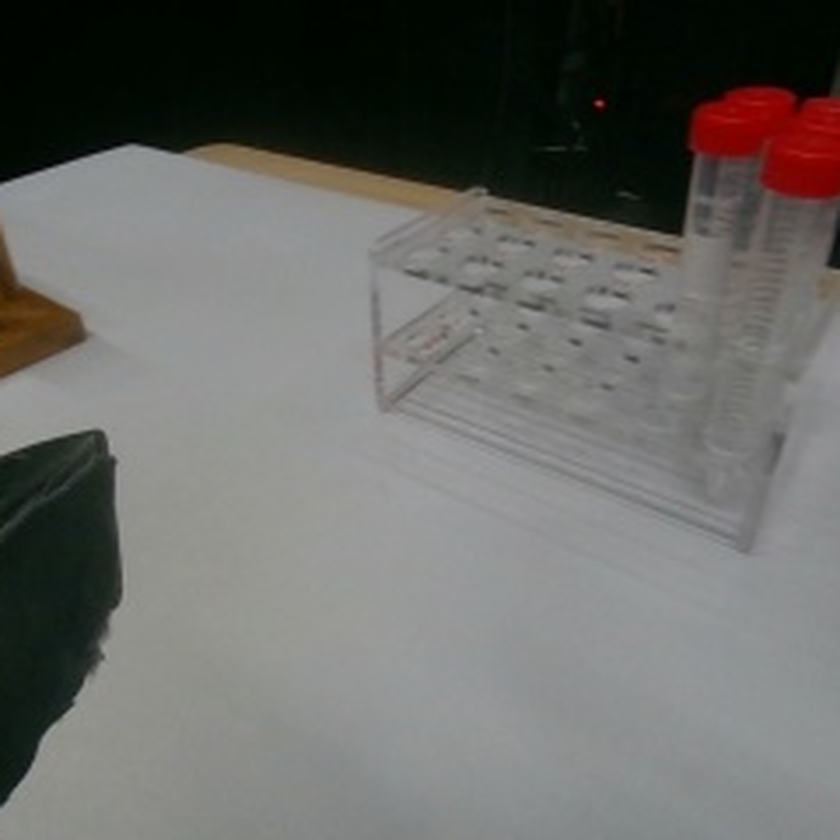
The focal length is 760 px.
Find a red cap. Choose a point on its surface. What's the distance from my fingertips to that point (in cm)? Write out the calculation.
Where the fingertips would meet: at (468, 463), depth ≈ 11.2 cm
Red cap: at (810, 159), depth ≈ 19.9 cm
Forward = object depth − fingertip depth = 19.9 − 11.2 = 8.7 cm
Right of the fingertips ≈ 9.7 cm
Down from the fingertips ≈ -7.5 cm
Straight-line distance = √(forward² + right² + down²) = √(8.7² + 9.7² + (-7.5)²) = 15.0 cm
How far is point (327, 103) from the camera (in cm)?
160.9
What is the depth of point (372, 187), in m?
0.622
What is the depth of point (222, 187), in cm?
57.3
